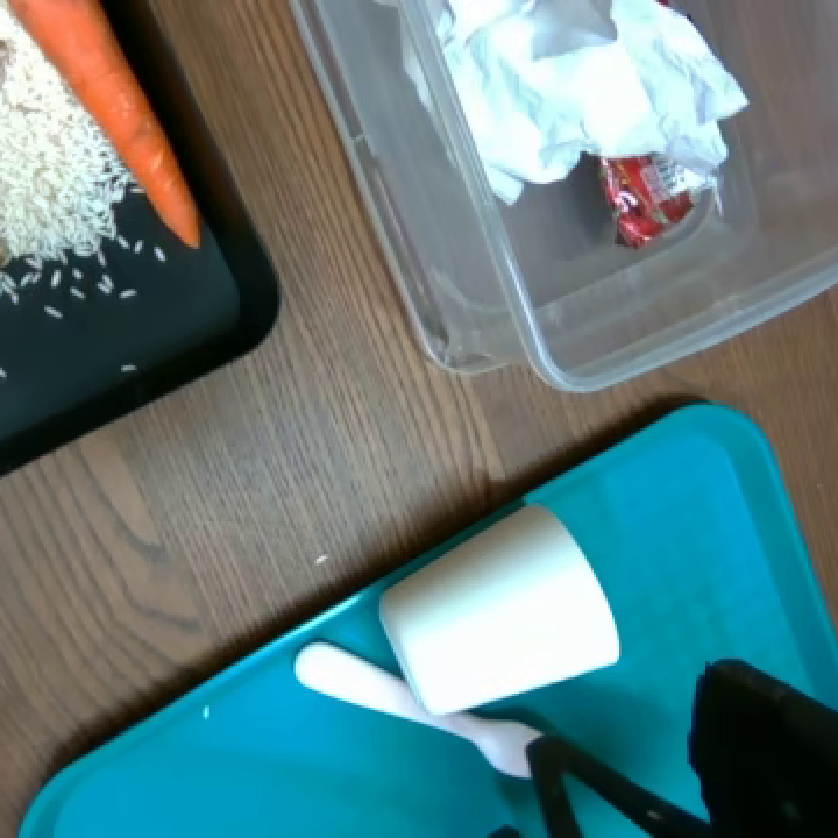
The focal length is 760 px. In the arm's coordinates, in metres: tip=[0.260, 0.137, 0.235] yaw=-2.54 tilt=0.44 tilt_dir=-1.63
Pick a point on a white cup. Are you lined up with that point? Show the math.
White cup: pixel (496, 618)
Where the gripper would land: (175, 438)
Offset right in the picture: about 0.127 m
Offset up in the picture: about -0.073 m
Picture right, in the arm's axes = (cos(yaw), sin(yaw)) = (cos(-2.54), sin(-2.54)) = (-0.824, -0.566)
Picture up, in the arm's axes = (-sin(yaw), cos(yaw)) = (0.566, -0.824)
Move = offset right * picture right + offset up * picture up = 0.127 * (-0.824, -0.566) + (-0.073) * (0.566, -0.824) = (-0.146, -0.012) m
New position = tip + move = (0.260, 0.137) + (-0.146, -0.012) = (0.114, 0.125) m
Distance to move = sqrt((-0.146)^2 + (-0.012)^2) = 0.146 m
Lined up (within 0.02 m)? 0.146 >= 0.02, so no
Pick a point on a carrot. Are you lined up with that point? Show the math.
Carrot: pixel (91, 50)
Where the gripper would land: (175, 438)
Offset right in the picture: about -0.031 m
Offset up in the picture: about 0.147 m
Picture right, in the arm's axes = (cos(yaw), sin(yaw)) = (cos(-2.54), sin(-2.54)) = (-0.824, -0.566)
Picture up, in the arm's axes = (-sin(yaw), cos(yaw)) = (0.566, -0.824)
Move = offset right * picture right + offset up * picture up = -0.031 * (-0.824, -0.566) + 0.147 * (0.566, -0.824) = (0.109, -0.104) m
New position = tip + move = (0.260, 0.137) + (0.109, -0.104) = (0.369, 0.033) m
Distance to move = sqrt(0.109^2 + (-0.104)^2) = 0.151 m
Lined up (within 0.02 m)? 0.151 >= 0.02, so no
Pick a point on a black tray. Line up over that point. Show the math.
Black tray: pixel (96, 361)
Where the gripper would land: (175, 438)
Offset right in the picture: about -0.033 m
Offset up in the picture: about 0.033 m
Picture right, in the arm's axes = (cos(yaw), sin(yaw)) = (cos(-2.54), sin(-2.54)) = (-0.824, -0.566)
Picture up, in the arm's axes = (-sin(yaw), cos(yaw)) = (0.566, -0.824)
Move = offset right * picture right + offset up * picture up = -0.033 * (-0.824, -0.566) + 0.033 * (0.566, -0.824) = (0.046, -0.009) m
New position = tip + move = (0.260, 0.137) + (0.046, -0.009) = (0.306, 0.128) m
Distance to move = sqrt(0.046^2 + (-0.009)^2) = 0.047 m
Lined up already (within 0.02 m)? 0.047 >= 0.02, so no
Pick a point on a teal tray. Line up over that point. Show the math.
Teal tray: pixel (257, 760)
Where the gripper would land: (175, 438)
Offset right in the picture: about 0.035 m
Offset up in the picture: about -0.155 m
Picture right, in the arm's axes = (cos(yaw), sin(yaw)) = (cos(-2.54), sin(-2.54)) = (-0.824, -0.566)
Picture up, in the arm's axes = (-sin(yaw), cos(yaw)) = (0.566, -0.824)
Move = offset right * picture right + offset up * picture up = 0.035 * (-0.824, -0.566) + (-0.155) * (0.566, -0.824) = (-0.117, 0.108) m
New position = tip + move = (0.260, 0.137) + (-0.117, 0.108) = (0.143, 0.245) m
Distance to move = sqrt((-0.117)^2 + 0.108^2) = 0.159 m
Lined up already (within 0.02 m)? 0.159 >= 0.02, so no
